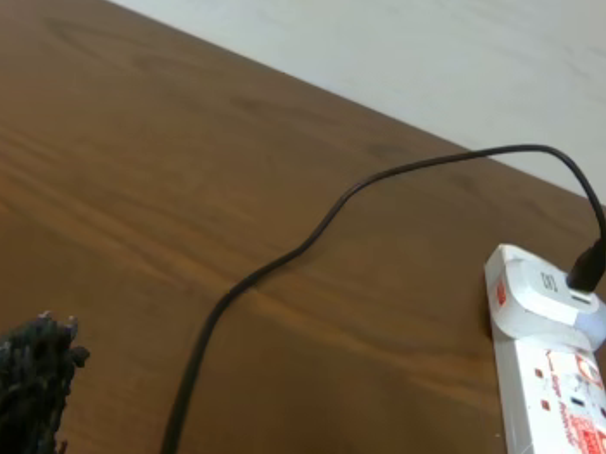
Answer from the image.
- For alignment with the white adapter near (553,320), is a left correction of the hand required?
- No
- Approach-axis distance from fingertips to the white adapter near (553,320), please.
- Approx. 19.5 centimeters.
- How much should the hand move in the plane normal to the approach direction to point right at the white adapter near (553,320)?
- Right by 13.0 centimeters / down by 15.6 centimeters.
